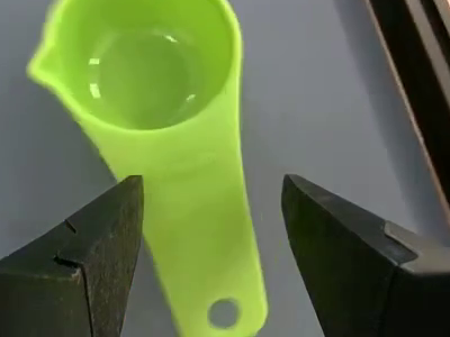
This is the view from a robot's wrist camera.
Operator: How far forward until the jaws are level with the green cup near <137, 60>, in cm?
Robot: 5.1 centimeters
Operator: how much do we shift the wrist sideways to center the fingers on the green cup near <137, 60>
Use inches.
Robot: 1.2 inches to the left
